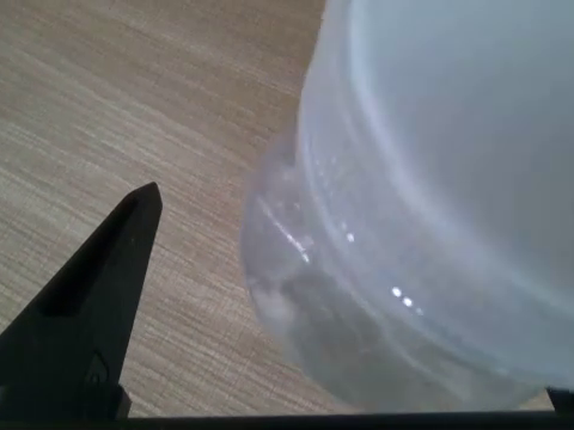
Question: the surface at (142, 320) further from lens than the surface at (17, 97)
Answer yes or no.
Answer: No

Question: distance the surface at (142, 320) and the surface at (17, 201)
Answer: 10.6 cm

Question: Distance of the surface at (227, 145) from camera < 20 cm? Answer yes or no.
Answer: No

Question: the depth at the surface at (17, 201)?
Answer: 22.7 cm

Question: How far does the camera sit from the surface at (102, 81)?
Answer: 25.2 cm

